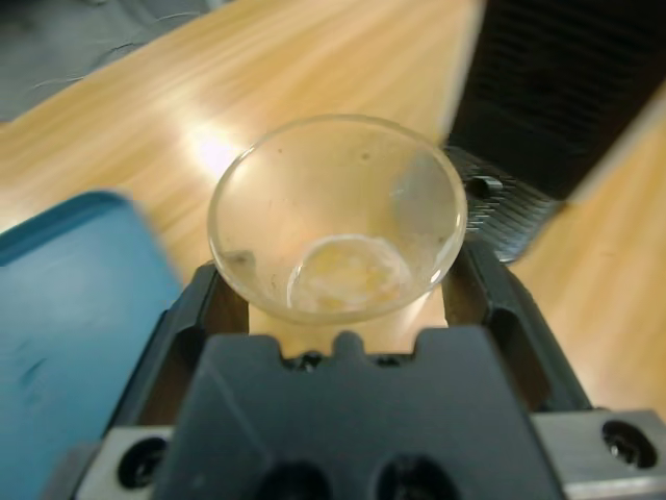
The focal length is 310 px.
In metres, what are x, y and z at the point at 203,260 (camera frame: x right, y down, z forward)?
(-0.090, -0.006, 0.202)

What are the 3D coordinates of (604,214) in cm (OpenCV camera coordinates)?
(18.4, -3.9, 21.3)

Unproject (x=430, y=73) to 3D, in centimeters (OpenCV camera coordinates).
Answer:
(8.4, -18.3, 28.7)

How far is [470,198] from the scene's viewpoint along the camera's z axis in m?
0.191

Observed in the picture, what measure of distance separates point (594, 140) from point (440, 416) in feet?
0.595

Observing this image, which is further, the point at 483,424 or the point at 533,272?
the point at 533,272

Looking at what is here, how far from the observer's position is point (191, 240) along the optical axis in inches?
8.27

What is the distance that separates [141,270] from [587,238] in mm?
294

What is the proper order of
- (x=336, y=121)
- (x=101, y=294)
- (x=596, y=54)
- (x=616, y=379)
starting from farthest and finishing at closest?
(x=101, y=294)
(x=616, y=379)
(x=596, y=54)
(x=336, y=121)

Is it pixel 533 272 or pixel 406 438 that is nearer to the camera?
pixel 406 438

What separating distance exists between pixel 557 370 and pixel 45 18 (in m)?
3.155

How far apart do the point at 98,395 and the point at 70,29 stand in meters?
2.681

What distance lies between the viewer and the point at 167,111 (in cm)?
26.8

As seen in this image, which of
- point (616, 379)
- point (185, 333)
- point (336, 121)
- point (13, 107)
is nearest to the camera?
point (185, 333)

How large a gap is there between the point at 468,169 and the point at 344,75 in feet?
0.541

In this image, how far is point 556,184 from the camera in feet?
0.611

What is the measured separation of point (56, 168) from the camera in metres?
0.241

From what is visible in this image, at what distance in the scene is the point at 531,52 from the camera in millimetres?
145

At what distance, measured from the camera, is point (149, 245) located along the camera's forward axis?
0.207 m

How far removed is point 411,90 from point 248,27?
19.6cm

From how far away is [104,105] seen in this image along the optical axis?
0.897ft

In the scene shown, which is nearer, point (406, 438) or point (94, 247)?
point (406, 438)

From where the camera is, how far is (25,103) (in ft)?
4.820
